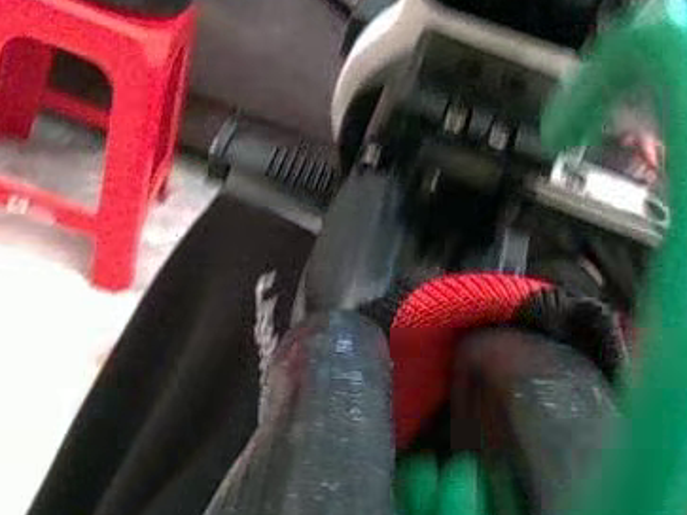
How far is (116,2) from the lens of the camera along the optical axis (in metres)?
1.042

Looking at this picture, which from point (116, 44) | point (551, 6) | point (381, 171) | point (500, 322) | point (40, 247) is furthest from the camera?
point (40, 247)

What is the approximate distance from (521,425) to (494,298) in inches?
0.95

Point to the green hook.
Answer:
[663,317]

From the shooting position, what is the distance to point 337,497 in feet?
0.195

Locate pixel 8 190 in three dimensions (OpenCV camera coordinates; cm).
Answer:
(-50.5, -10.1, 117.4)

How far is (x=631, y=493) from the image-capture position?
2.48 inches

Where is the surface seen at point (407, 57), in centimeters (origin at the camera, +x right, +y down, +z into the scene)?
(1.6, -4.7, 18.4)

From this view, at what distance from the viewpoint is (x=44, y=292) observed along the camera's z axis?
122.7cm

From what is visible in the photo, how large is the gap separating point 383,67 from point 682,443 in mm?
150

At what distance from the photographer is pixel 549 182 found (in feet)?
0.614

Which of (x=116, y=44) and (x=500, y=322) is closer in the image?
(x=500, y=322)

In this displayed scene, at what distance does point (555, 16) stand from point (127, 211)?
1.099m

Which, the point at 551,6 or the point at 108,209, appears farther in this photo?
the point at 108,209

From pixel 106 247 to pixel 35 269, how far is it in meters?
0.128

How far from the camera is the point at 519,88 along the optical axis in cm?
17.5

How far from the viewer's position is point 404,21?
17.7cm

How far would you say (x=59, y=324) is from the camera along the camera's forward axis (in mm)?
1191
